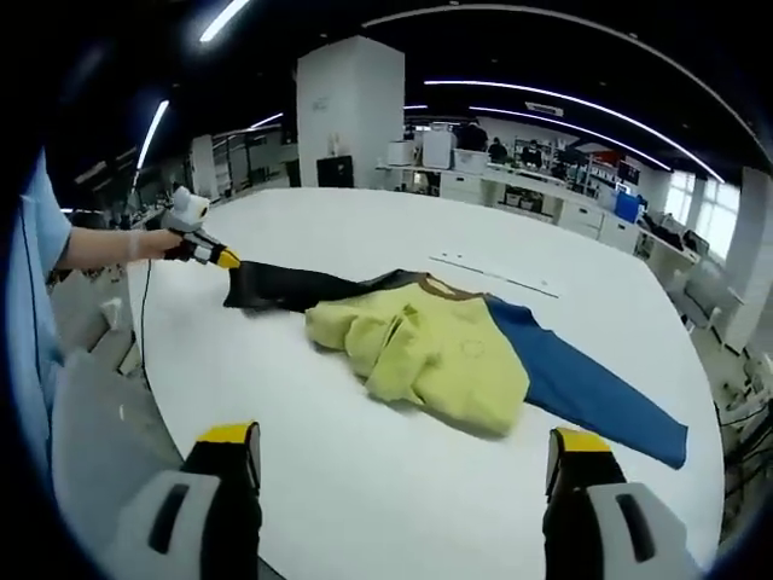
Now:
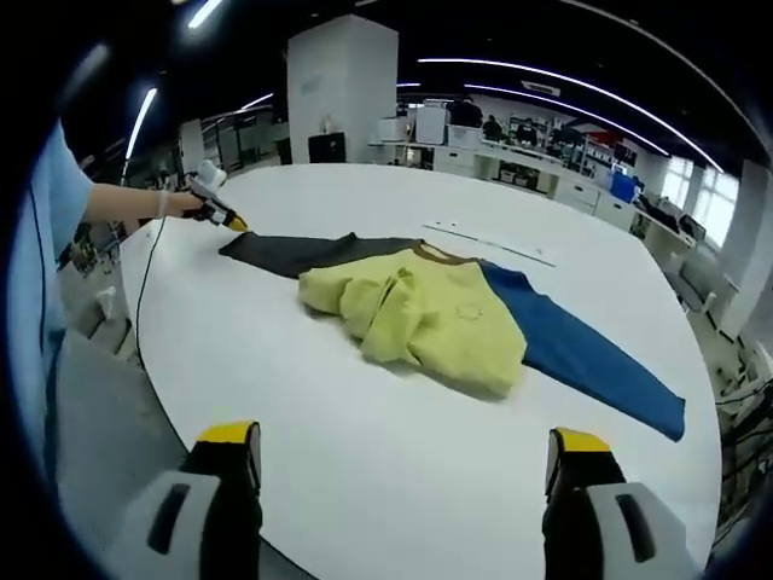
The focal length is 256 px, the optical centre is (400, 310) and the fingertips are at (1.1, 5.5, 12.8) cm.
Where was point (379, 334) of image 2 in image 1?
[383, 374]
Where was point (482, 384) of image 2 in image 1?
[485, 424]
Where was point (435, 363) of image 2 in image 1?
[439, 403]
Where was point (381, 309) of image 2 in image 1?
[386, 348]
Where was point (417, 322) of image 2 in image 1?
[422, 361]
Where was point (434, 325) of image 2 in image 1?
[439, 364]
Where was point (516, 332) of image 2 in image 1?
[520, 370]
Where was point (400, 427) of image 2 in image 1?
[403, 464]
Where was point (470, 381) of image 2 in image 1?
[473, 421]
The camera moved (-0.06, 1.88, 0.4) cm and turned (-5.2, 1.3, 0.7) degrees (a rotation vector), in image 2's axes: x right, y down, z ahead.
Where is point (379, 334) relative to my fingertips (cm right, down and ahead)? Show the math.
In image 1: (383, 374)
Lens distortion: too large to triangulate
Depth by eye ≈ 26.6 cm
Right of the camera = (x - centre x) × depth / focal length = (379 - 400) × 26.6 / 256 = -2.2 cm
Down from the camera = (y - centre y) × depth / focal length = (334 - 310) × 26.6 / 256 = 2.5 cm
Offset = (right, down, depth) - fingertips = (-2.2, 2.5, 26.6) - (1.1, 5.5, 12.8) = (-3.3, -3.0, 13.8) cm
If I closed now, would that point be between the fingertips? no
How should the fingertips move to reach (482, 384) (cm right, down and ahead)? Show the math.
In image 1: (485, 424)
Lens distortion: too large to triangulate
Depth by eye ≈ 23.7 cm
Right of the camera ≈ 8.2 cm
Down from the camera ≈ 7.4 cm
Offset = (right, down, depth) - fingertips = (8.2, 7.4, 23.7) - (1.1, 5.5, 12.8) = (7.1, 1.9, 10.9) cm
If I closed now, would that point be between the fingertips? no
